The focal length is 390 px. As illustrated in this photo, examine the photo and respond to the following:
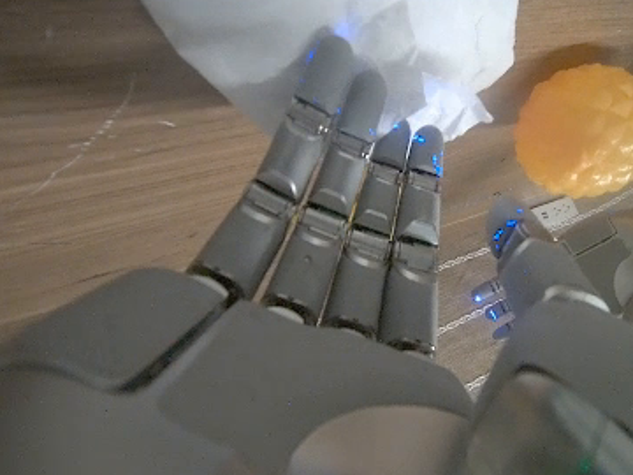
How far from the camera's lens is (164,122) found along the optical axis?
21.3 centimetres

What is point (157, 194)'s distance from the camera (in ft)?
0.95

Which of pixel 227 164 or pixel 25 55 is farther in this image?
pixel 227 164

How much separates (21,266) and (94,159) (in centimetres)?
15.8

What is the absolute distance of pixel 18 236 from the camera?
11.25 inches

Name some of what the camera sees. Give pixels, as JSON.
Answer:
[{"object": "orange bumpy ball", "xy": [589, 127]}]

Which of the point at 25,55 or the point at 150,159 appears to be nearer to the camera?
the point at 25,55

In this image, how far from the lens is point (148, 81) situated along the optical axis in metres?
0.18

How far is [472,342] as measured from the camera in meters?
0.72

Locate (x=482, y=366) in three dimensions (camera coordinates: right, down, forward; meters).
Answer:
(0.322, 0.231, 0.720)

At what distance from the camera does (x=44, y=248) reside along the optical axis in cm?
31.8

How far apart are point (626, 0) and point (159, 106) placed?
291mm

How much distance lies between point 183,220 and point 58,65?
0.643 feet

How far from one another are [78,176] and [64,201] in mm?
31

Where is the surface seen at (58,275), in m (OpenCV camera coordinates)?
(-0.214, 0.029, 0.379)

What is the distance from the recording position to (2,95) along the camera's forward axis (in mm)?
169

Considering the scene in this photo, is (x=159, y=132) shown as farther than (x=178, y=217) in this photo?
No

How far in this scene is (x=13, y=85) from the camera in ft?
0.54
